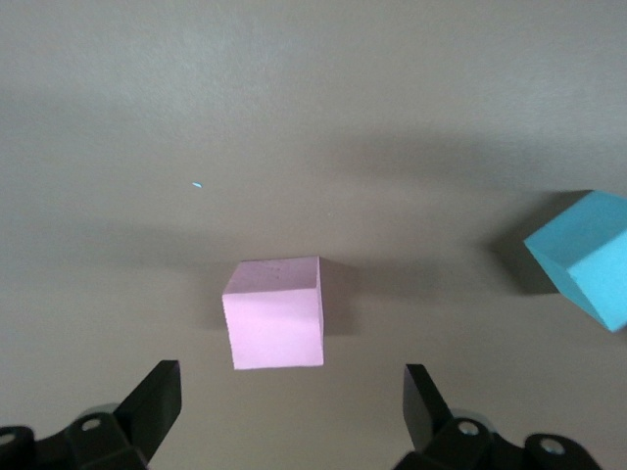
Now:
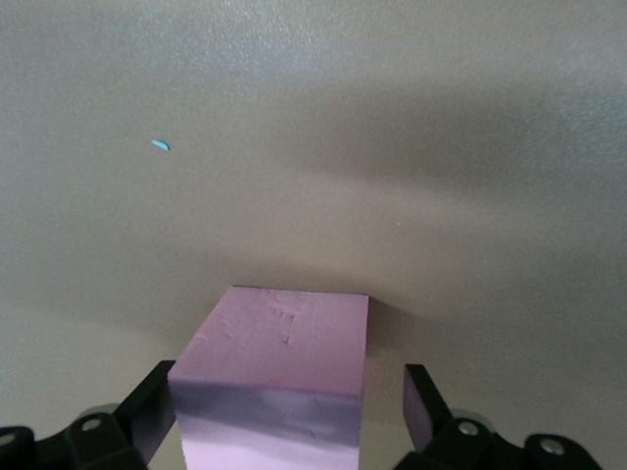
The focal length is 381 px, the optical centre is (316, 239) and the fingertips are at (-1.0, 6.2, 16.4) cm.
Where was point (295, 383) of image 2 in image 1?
[285, 288]
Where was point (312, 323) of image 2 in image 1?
[289, 270]
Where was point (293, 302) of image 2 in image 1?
[277, 263]
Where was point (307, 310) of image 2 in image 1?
[286, 266]
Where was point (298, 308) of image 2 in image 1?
[281, 265]
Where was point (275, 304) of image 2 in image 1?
[268, 265]
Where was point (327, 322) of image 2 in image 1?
[298, 268]
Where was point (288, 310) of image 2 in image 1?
[276, 267]
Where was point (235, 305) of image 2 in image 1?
[246, 268]
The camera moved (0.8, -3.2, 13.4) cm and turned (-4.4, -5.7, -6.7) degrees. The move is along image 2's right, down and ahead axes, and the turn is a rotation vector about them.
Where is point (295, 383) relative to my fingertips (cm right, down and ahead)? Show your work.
Same point in image 1: (285, 288)
Lens distortion: small
Without the rotation = (285, 288) rotated by (4.4, 5.7, 6.7) degrees = (319, 257)
Parallax in y = 257 - 383 = -126 px
Pixels from centre = 257 - 239 = 18 px
Depth = (focal length × move down - pixels from centre × move ahead) / parallax = (381 × (-3.2) - 18 × 13.4) / (-126) = (-1219.2 - 241.2) / (-126) = -1460.4 / (-126) = 11.6 cm
Right of the camera = (x - centre x) × depth / focal length = (295 - 316) × 11.6 / 381 = -0.6 cm
Down from the camera = (y - centre y) × depth / focal length = (383 - 239) × 11.6 / 381 = 4.4 cm
From the fingertips = (right, down, depth) - fingertips = (-0.6, 4.4, 11.6) - (-1.0, 6.2, 16.4) = (0.4, -1.8, -4.8) cm
Would the fingertips close on that exact spot? no
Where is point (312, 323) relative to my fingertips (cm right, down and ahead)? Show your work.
Same point in image 1: (289, 270)
Lens distortion: small
Without the rotation = (289, 270) rotated by (4.4, 5.7, 6.7) degrees = (325, 240)
Parallax in y = 240 - 323 = -83 px
Pixels from centre = 240 - 239 = 1 px
Depth = (focal length × move down - pixels from centre × move ahead) / parallax = (381 × (-3.2) - 1 × 13.4) / (-83) = (-1219.2 - 13.4) / (-83) = -1232.6 / (-83) = 14.9 cm
Right of the camera = (x - centre x) × depth / focal length = (312 - 316) × 14.9 / 381 = -0.2 cm
Down from the camera = (y - centre y) × depth / focal length = (323 - 239) × 14.9 / 381 = 3.3 cm
From the fingertips = (right, down, depth) - fingertips = (-0.2, 3.3, 14.9) - (-1.0, 6.2, 16.4) = (0.8, -2.9, -1.5) cm
Would the fingertips close on that exact spot? no
